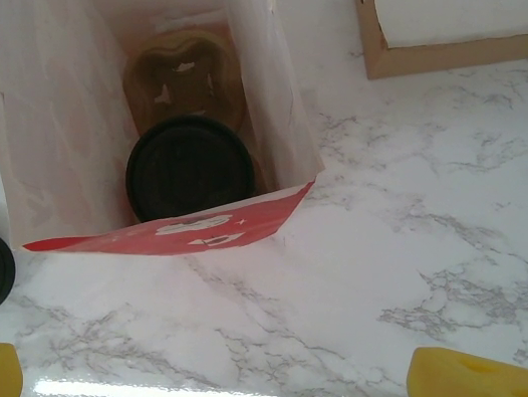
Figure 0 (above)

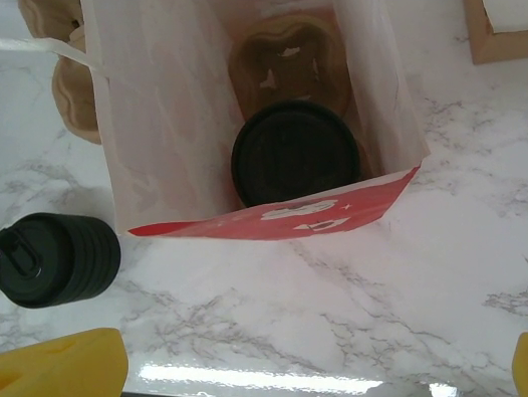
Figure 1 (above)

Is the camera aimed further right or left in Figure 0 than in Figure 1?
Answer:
Right
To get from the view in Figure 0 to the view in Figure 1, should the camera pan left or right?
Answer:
Left
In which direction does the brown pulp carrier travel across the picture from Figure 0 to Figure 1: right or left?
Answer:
Right
